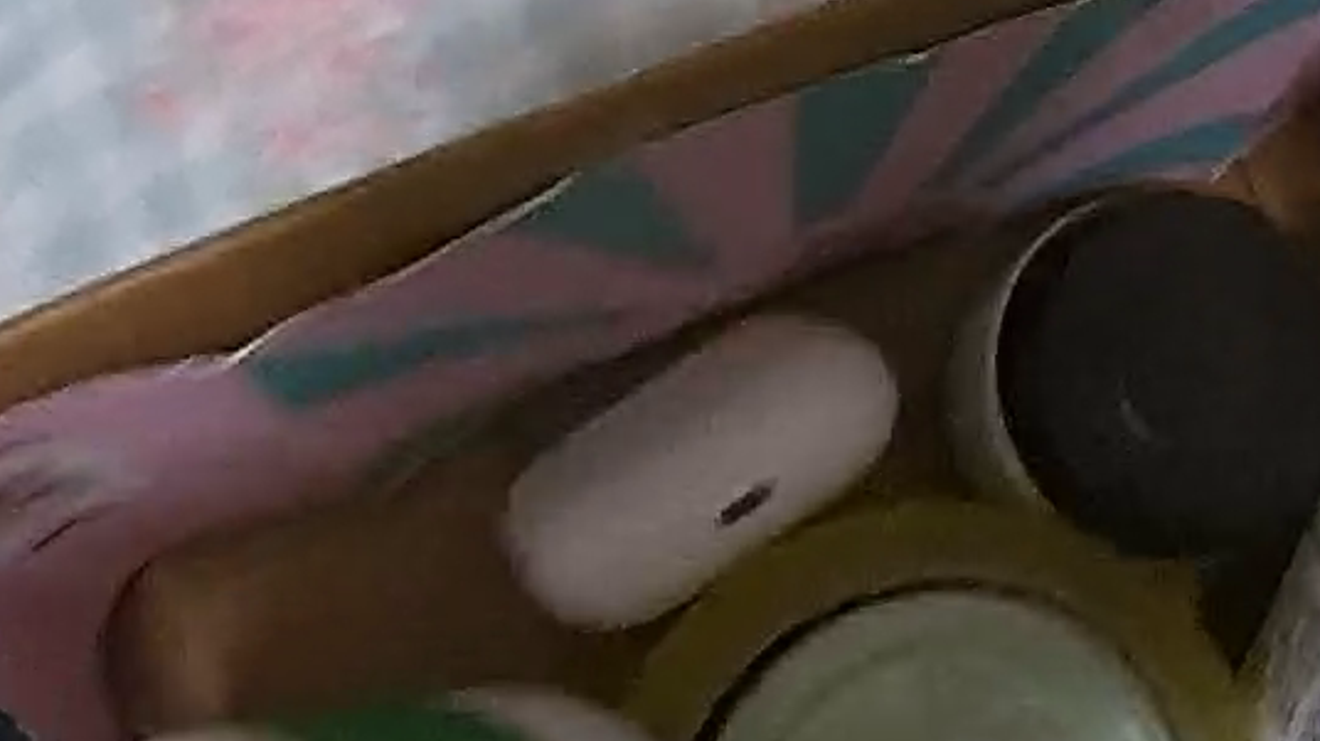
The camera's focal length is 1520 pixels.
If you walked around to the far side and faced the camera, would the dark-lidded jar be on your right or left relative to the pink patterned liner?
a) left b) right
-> a
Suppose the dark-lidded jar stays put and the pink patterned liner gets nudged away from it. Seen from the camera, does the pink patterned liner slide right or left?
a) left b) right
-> a
